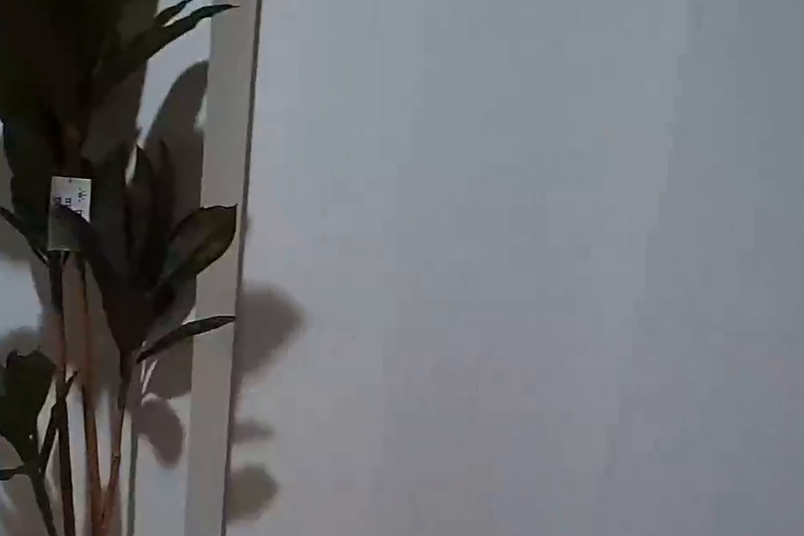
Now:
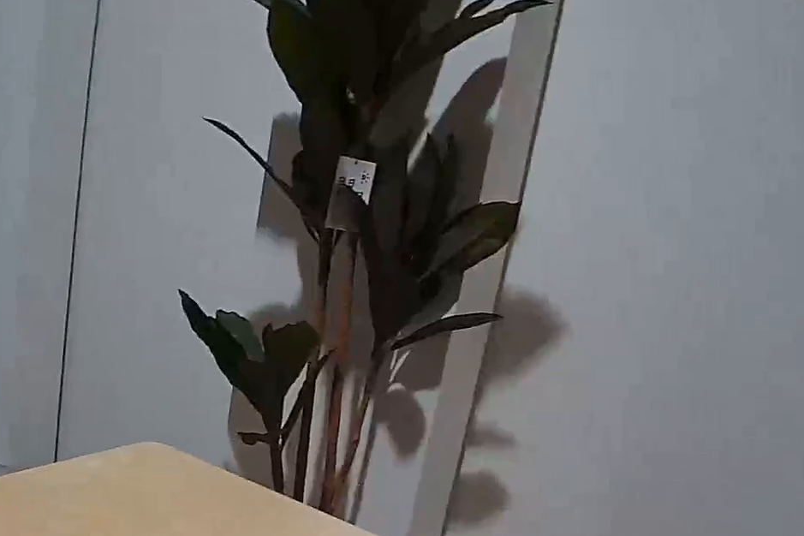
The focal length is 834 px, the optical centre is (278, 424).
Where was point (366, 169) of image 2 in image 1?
[82, 186]
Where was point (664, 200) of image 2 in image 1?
[378, 184]
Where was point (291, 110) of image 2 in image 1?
out of view
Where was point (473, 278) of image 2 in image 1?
[205, 282]
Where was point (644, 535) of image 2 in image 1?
[407, 502]
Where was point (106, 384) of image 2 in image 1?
out of view
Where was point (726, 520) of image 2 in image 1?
[477, 477]
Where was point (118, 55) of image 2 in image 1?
out of view
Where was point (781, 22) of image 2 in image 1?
[467, 0]
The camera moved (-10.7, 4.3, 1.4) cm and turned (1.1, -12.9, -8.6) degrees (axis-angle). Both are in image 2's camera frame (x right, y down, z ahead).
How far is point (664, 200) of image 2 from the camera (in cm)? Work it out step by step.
In image 1: (378, 184)
Lens distortion: too large to triangulate
Depth ≈ 149.7 cm
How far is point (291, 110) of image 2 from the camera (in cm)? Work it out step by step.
In image 1: out of view, so can't triangulate
Depth ≈ 177.3 cm
